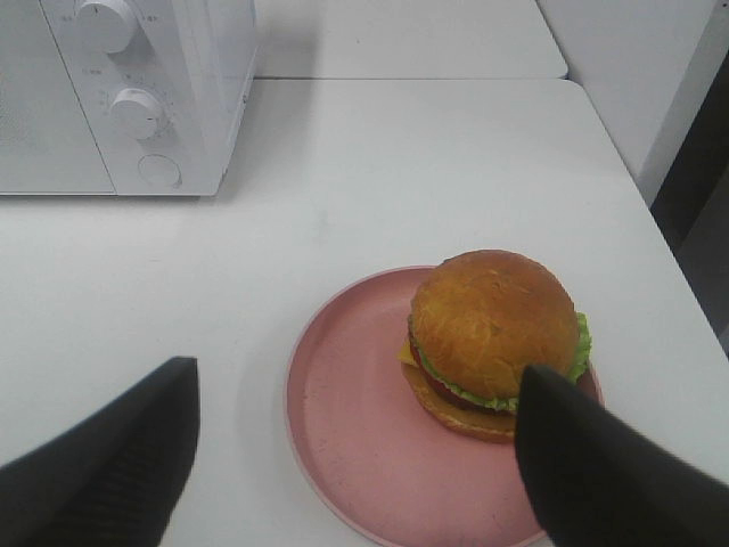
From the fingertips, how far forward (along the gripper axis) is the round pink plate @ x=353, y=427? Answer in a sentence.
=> Only counting the approach direction, the round pink plate @ x=353, y=427 is forward of the fingertip plane by 0.204 m.
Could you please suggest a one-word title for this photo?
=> Lunchtime
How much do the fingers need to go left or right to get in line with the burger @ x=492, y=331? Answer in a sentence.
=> Centering the tool tip on the burger @ x=492, y=331 calls for a sideways translation of 0.075 m to the right.
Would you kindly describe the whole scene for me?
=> A burger with a bun, lettuce and a bit of yellow showing rests on the right side of a round pink plate, which sits on a white surface. Two dark, blurry gripper fingers reach in from the lower left and lower right. At the upper left is a pale grey panel with round knob-like shapes on it.
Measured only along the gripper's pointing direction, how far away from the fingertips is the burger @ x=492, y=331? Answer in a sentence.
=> Depth-wise, along the approach, the burger @ x=492, y=331 lies in front of the fingers by 0.180 m.
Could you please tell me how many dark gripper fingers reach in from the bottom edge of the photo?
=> Two dark gripper fingers reach in from the bottom edge.
